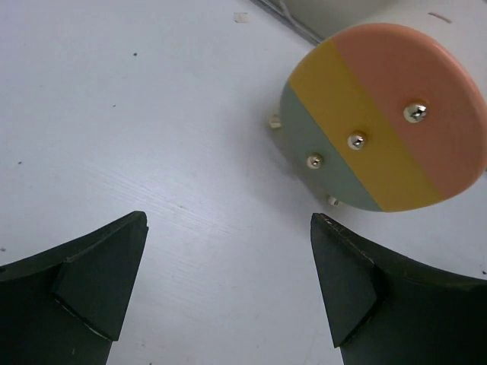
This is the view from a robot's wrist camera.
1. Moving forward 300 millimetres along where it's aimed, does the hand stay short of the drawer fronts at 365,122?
no
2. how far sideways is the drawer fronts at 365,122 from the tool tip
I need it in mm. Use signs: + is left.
-144
